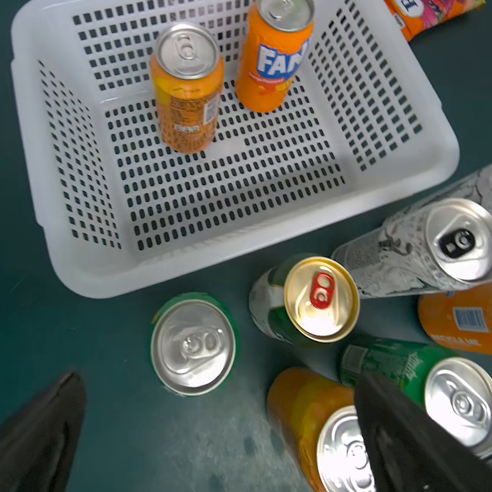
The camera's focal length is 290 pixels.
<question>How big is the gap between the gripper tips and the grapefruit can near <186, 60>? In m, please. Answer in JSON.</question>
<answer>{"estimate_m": 0.231}</answer>
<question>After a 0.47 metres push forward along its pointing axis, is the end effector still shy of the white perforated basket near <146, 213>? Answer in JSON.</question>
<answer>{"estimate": false}</answer>
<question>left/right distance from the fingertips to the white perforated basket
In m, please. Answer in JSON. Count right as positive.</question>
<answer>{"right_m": -0.082}</answer>
